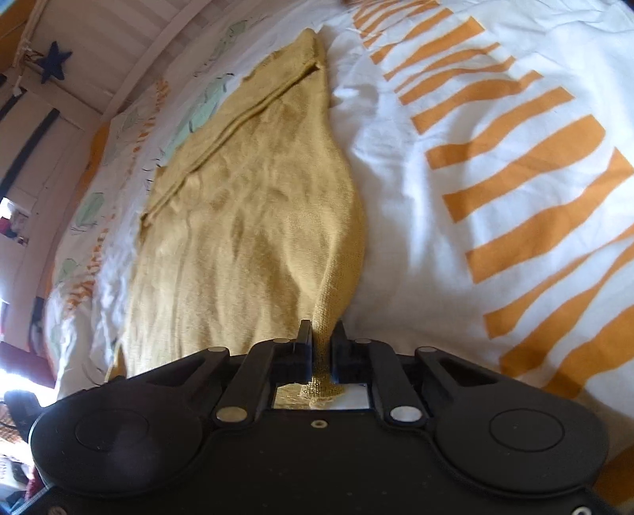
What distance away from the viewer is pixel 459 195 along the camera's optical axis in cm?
13.6

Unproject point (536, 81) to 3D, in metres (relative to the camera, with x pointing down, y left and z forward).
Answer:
(-0.106, -0.128, 0.117)

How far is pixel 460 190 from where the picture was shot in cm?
13.6

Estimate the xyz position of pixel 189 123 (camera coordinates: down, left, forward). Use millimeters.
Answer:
(-281, 273, 523)

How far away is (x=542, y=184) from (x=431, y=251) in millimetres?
65

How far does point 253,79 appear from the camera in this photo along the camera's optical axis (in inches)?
14.72

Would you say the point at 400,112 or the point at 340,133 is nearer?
the point at 400,112

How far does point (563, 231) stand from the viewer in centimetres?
9.5

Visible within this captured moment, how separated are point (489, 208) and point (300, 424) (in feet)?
0.408

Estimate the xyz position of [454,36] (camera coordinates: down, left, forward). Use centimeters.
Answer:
(-17.7, -10.6, 16.7)

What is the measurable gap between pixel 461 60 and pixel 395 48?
76mm

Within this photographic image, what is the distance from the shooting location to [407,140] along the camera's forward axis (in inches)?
6.36

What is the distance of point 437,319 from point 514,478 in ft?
0.312

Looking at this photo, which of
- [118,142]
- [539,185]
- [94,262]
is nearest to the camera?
[539,185]

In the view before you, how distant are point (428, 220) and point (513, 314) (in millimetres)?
62

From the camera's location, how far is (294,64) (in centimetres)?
30.4

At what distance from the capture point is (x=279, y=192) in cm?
21.5

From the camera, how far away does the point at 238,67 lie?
50.2 centimetres

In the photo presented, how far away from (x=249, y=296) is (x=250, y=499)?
0.531ft

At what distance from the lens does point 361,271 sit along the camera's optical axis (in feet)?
0.487

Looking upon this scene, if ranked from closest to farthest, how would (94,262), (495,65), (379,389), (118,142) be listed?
(379,389), (495,65), (94,262), (118,142)

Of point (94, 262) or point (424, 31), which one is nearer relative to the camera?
point (424, 31)

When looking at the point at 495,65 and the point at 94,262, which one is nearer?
the point at 495,65
